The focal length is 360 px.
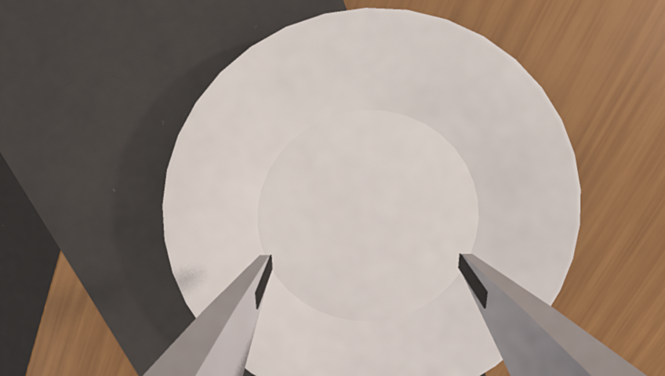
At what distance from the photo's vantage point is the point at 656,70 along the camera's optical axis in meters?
0.228

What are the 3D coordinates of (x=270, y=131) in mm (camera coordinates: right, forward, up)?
(-39, 229, 36)

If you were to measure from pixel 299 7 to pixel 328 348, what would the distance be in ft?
0.750

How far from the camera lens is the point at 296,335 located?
0.847 ft

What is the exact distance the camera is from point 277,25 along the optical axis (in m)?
0.223

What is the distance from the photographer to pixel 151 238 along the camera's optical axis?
0.254 m

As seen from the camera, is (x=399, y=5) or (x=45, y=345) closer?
(x=399, y=5)

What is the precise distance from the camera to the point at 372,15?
0.200 m

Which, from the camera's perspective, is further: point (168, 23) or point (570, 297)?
point (570, 297)

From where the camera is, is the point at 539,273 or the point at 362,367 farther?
the point at 362,367

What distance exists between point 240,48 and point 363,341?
215 millimetres

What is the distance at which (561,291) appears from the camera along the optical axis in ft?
0.859

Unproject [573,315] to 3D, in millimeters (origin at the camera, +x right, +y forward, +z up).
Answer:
(176, 266, -93)

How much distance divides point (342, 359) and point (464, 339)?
0.285 feet

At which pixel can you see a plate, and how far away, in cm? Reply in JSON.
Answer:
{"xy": [371, 193], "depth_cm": 24.2}

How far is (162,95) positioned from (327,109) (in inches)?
4.18

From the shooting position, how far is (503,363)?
0.275 meters

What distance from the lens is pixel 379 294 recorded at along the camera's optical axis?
0.258 meters
